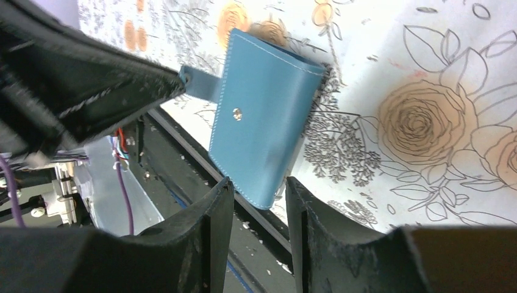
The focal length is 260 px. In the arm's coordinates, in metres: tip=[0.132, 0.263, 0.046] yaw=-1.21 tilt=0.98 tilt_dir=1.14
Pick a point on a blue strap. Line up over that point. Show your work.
Blue strap: at (202, 82)
Going straight down, the gripper lands at: (303, 166)
Gap right in the image ~ -0.076 m
Gap up in the image ~ 0.056 m
Image right, in the arm's axes = (cos(yaw), sin(yaw)) = (cos(-1.21), sin(-1.21)) = (0.353, -0.936)
Image up, in the arm's axes = (-sin(yaw), cos(yaw)) = (0.936, 0.353)
Move = gap right * image right + gap up * image up = -0.076 * (0.353, -0.936) + 0.056 * (0.936, 0.353) = (0.026, 0.091) m
Goal = tip + move = (0.132, 0.263) + (0.026, 0.091) = (0.158, 0.354) m
Distance to move = sqrt(0.026**2 + 0.091**2) = 0.095 m
Lined up before the move (within 0.02 m)? 0.095 >= 0.02, so no
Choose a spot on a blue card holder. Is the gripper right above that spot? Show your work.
Blue card holder: at (263, 91)
Going straight down, the gripper lands at: (303, 166)
Gap right in the image ~ -0.019 m
Gap up in the image ~ 0.049 m
Image right, in the arm's axes = (cos(yaw), sin(yaw)) = (cos(-1.21), sin(-1.21)) = (0.353, -0.936)
Image up, in the arm's axes = (-sin(yaw), cos(yaw)) = (0.936, 0.353)
Move = gap right * image right + gap up * image up = -0.019 * (0.353, -0.936) + 0.049 * (0.936, 0.353) = (0.039, 0.035) m
Goal = tip + move = (0.132, 0.263) + (0.039, 0.035) = (0.171, 0.298) m
Distance to move = sqrt(0.039**2 + 0.035**2) = 0.052 m
Lined up (within 0.02 m)? 0.052 >= 0.02, so no
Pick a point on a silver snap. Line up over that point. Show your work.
Silver snap: at (238, 114)
Going straight down, the gripper lands at: (303, 166)
Gap right in the image ~ -0.044 m
Gap up in the image ~ 0.033 m
Image right, in the arm's axes = (cos(yaw), sin(yaw)) = (cos(-1.21), sin(-1.21)) = (0.353, -0.936)
Image up, in the arm's axes = (-sin(yaw), cos(yaw)) = (0.936, 0.353)
Move = gap right * image right + gap up * image up = -0.044 * (0.353, -0.936) + 0.033 * (0.936, 0.353) = (0.015, 0.053) m
Goal = tip + move = (0.132, 0.263) + (0.015, 0.053) = (0.147, 0.316) m
Distance to move = sqrt(0.015**2 + 0.053**2) = 0.055 m
Lined up before the move (within 0.02 m)? 0.055 >= 0.02, so no
